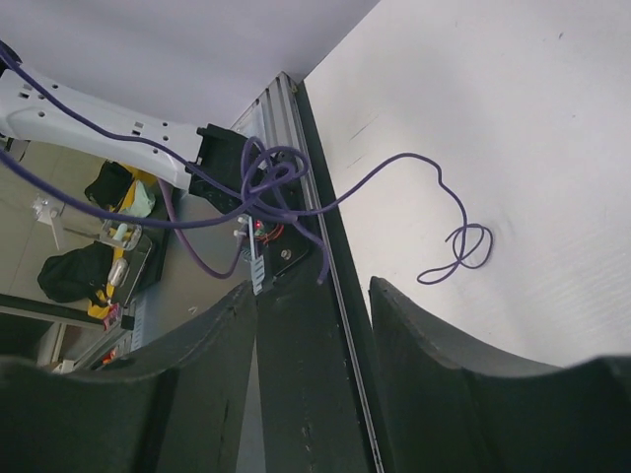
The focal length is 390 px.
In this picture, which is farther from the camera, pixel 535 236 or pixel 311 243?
pixel 311 243

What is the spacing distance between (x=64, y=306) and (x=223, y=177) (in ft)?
8.227

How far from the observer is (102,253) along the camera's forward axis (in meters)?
2.343

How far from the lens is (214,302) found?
59.0 centimetres

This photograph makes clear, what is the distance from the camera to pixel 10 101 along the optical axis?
36.2 cm

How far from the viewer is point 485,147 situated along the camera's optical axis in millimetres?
353

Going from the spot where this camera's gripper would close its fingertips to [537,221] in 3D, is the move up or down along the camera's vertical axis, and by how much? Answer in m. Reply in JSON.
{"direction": "up", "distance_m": 0.034}

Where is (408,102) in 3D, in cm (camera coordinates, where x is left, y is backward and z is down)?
(-10.7, -44.6, -16.2)

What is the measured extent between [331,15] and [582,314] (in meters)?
0.596

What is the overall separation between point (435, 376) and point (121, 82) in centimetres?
77.5

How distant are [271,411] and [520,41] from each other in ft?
1.490

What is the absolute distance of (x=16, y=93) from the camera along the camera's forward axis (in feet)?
1.201

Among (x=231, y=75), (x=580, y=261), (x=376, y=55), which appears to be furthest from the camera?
(x=231, y=75)

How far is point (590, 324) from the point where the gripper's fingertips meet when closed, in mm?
210

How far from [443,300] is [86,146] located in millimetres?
387

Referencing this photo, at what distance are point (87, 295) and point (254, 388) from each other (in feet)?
7.600

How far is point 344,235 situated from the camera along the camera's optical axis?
17.49 inches

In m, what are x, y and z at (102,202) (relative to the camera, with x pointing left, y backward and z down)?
(1.508, -2.683, -0.276)

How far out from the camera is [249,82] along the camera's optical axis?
0.722 metres

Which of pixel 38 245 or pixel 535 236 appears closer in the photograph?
pixel 535 236

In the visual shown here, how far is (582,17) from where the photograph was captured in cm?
33.0

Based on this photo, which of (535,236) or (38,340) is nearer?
(535,236)

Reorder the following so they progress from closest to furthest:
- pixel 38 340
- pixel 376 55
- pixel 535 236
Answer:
pixel 535 236 < pixel 376 55 < pixel 38 340

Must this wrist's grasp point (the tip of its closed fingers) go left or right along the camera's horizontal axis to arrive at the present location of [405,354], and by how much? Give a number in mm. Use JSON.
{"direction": "right", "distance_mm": 23}

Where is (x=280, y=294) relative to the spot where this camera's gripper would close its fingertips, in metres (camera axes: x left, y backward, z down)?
(0.044, -0.331, 0.048)

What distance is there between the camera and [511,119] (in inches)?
13.52

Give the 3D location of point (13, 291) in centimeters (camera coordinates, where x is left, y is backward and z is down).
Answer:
(182.1, -228.5, 29.7)
